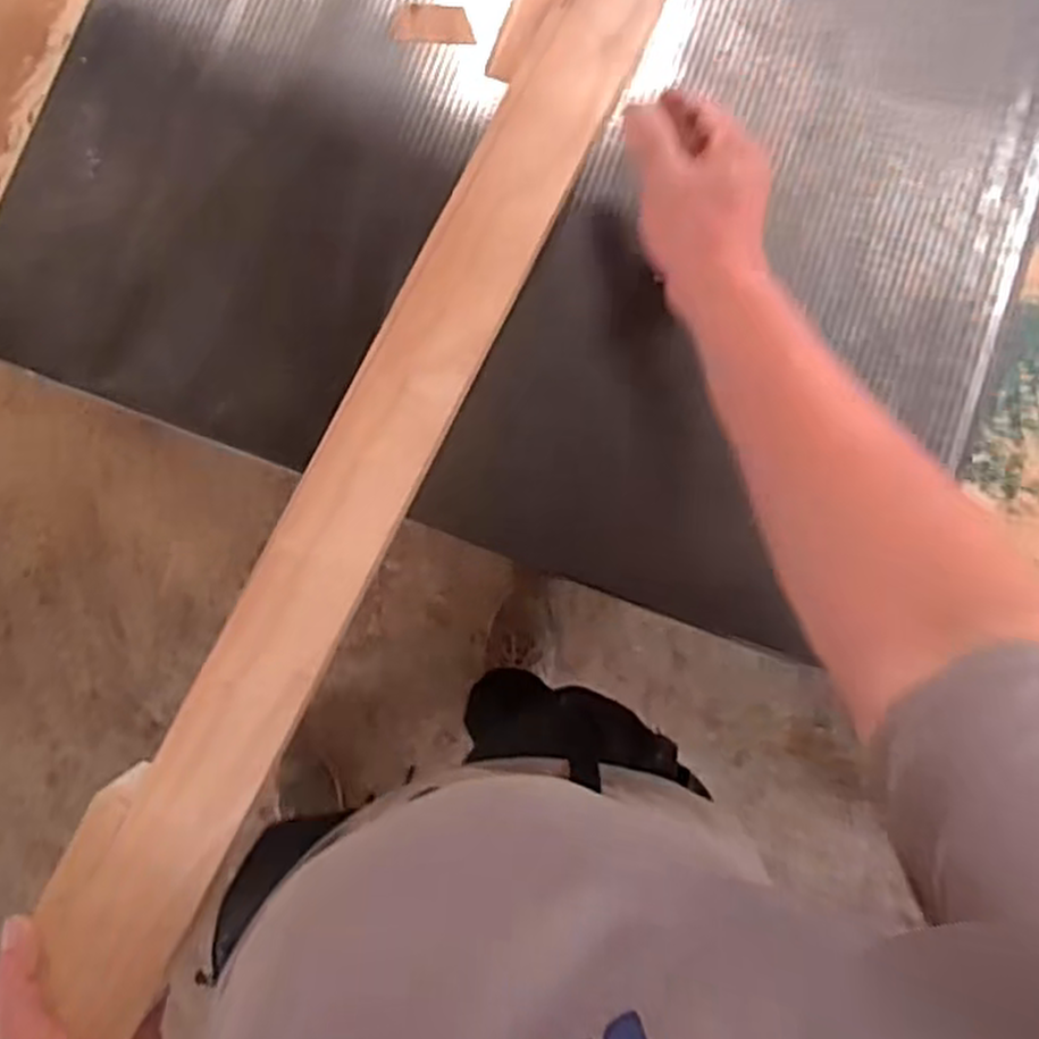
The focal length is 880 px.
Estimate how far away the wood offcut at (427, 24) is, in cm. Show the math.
Opposite edges: (390, 21), (472, 28)
Physical size ≈ 5.7 cm
Apparent size = √((472 − 390)² + (28 − 21)²) = 82 px
Depth = focal length × physical size ÷ apparent size = 880 × 5.7 ÷ 82 = 61.2 cm
